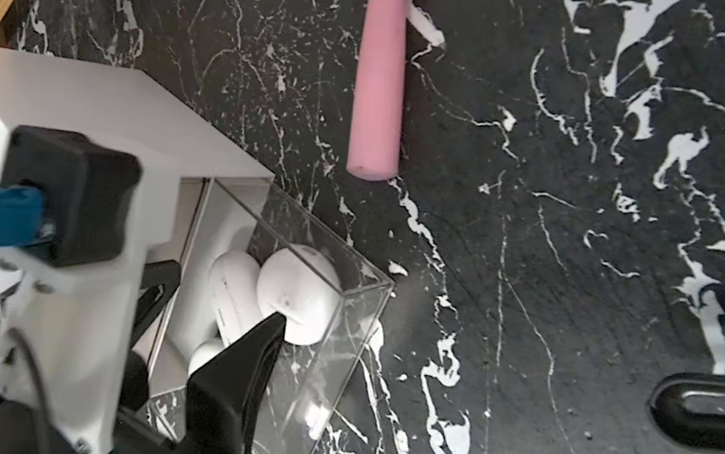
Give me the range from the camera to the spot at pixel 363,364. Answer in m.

0.319 m

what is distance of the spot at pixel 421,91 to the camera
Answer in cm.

28.9 cm

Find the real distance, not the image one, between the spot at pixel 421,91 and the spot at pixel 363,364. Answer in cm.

13.8 cm

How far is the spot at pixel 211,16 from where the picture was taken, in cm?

37.6 cm

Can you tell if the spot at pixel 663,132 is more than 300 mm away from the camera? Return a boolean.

false

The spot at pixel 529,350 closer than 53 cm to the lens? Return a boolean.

true

